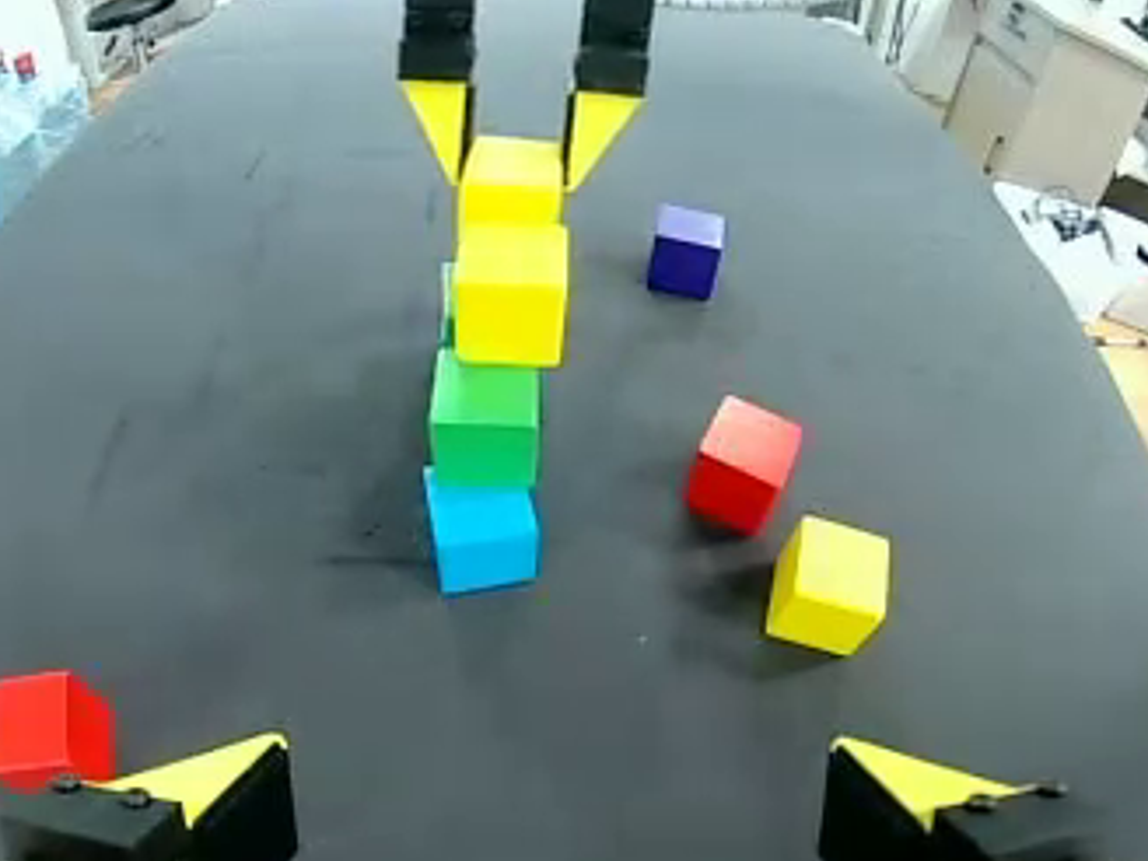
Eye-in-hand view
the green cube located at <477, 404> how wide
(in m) 0.029 m, roughly.
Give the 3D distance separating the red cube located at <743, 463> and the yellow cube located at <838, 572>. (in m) That's roughly 0.048 m.
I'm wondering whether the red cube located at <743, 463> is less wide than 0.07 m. Yes.
